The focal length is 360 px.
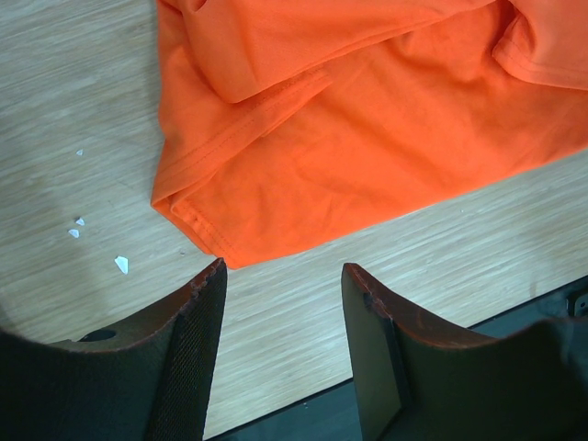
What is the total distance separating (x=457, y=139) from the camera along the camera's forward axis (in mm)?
288

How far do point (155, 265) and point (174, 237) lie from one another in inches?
1.13

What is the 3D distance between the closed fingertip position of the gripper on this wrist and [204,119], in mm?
127

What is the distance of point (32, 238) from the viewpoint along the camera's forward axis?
0.860 feet

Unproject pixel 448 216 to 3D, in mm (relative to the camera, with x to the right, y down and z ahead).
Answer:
(143, -6, 335)

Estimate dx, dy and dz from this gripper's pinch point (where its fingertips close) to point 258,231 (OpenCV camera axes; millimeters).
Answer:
(-25, -11, 134)

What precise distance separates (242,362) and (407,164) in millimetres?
239

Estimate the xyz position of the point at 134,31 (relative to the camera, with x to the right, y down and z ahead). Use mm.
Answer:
(-102, -121, 226)

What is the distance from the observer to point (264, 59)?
0.709ft

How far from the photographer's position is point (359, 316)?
111mm

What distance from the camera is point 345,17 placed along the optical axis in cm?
22.5

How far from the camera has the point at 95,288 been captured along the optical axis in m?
0.288

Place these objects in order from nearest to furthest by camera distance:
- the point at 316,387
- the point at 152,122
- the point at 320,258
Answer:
the point at 152,122, the point at 320,258, the point at 316,387

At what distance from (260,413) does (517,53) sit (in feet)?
1.327

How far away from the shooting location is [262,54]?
215 mm

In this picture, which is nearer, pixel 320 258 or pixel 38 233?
pixel 38 233

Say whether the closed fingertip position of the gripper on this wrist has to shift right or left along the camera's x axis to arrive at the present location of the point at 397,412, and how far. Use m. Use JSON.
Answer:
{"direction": "right", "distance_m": 0.025}

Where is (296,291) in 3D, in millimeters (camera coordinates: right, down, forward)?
(1, 63, 331)

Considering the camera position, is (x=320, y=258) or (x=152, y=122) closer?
(x=152, y=122)

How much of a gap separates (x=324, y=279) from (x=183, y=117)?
0.187 metres

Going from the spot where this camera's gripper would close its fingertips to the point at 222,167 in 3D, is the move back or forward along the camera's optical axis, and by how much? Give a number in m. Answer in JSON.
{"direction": "forward", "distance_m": 0.108}

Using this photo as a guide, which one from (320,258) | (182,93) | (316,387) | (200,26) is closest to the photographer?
(200,26)

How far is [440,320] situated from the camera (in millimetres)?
84

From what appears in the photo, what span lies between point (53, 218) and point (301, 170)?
185 mm

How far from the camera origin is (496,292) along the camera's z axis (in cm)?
38.9

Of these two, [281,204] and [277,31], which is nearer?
[277,31]

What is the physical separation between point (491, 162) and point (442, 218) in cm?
6.4
